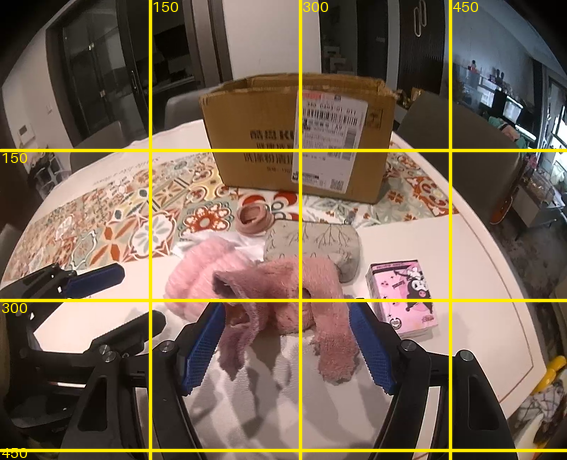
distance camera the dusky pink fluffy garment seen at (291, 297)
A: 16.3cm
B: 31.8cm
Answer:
A
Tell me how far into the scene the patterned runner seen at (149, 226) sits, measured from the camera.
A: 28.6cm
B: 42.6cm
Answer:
A
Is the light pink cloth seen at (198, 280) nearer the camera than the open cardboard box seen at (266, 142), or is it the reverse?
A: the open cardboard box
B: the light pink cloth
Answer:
B
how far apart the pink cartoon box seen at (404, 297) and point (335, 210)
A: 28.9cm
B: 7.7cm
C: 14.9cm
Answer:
C
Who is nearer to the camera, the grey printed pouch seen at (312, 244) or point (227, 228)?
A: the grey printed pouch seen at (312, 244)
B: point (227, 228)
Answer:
A
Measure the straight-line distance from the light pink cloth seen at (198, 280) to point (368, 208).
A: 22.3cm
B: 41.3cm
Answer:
A
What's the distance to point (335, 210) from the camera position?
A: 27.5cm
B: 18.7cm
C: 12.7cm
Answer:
A
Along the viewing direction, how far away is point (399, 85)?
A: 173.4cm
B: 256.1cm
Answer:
A
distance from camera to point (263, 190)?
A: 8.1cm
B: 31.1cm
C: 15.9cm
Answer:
B
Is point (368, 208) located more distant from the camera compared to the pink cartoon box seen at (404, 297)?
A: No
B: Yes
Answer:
B
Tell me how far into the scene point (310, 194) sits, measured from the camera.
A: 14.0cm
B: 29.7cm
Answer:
B
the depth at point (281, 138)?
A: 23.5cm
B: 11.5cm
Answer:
A
